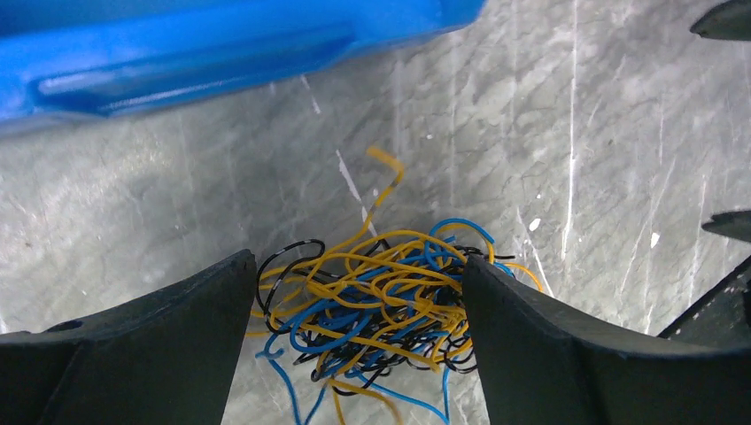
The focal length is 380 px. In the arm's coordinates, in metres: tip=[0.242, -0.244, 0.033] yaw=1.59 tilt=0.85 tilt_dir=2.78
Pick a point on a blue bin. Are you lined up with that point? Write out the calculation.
Blue bin: at (105, 57)
Going straight down, the gripper lands at: (341, 249)
Gap right in the picture ≈ -0.073 m
Gap up in the picture ≈ 0.058 m
Picture right, in the arm's axes = (cos(yaw), sin(yaw)) = (cos(1.59), sin(1.59)) = (-0.019, 1.000)
Picture up, in the arm's axes = (-sin(yaw), cos(yaw)) = (-1.000, -0.019)
Move = gap right × picture right + gap up × picture up = -0.073 × (-0.019, 1.000) + 0.058 × (-1.000, -0.019) = (-0.057, -0.074) m
Goal = tip + move = (0.242, -0.244) + (-0.057, -0.074) = (0.185, -0.318) m
Length of the move = √((-0.057)² + (-0.074)²) = 0.093 m
Lined up (within 0.02 m)? 0.093 ≥ 0.02, so no
